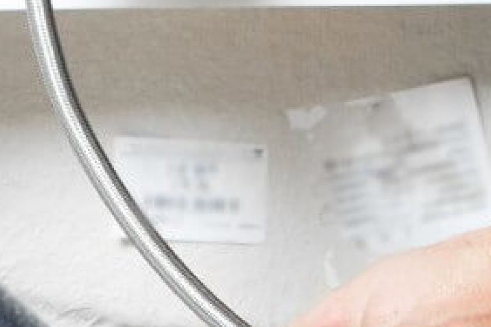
What depth would a depth sensor at the camera report for the white paper label at <402, 168>? A rough figure will do. -> 162cm
Depth estimate for the braided stainless steel hose at <63, 81>, please. A rough figure will do. -> 135cm
The white paper label at <402, 168> to the braided stainless steel hose at <63, 81>, how far? A rough figure will do. -> 36cm
Is the surface at <221, 260> more distant from the camera than 300cm? (Y/N) -> N
